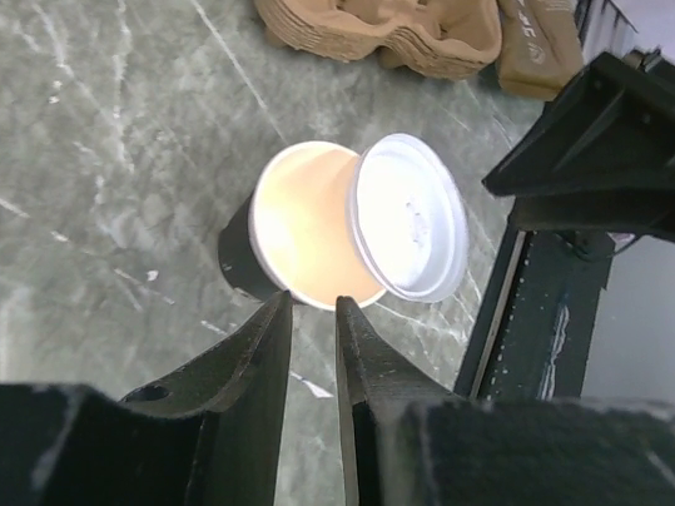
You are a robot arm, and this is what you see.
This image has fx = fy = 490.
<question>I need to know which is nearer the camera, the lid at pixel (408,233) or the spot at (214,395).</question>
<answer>The spot at (214,395).</answer>
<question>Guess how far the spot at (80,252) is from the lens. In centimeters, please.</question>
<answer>28.6 cm.</answer>
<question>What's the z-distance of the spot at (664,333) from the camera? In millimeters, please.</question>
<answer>596 mm.</answer>
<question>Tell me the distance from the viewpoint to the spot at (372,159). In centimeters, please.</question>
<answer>24.6 cm.</answer>
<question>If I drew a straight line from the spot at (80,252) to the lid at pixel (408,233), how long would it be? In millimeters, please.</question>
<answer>192 mm.</answer>
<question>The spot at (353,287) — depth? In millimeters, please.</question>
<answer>247 mm.</answer>
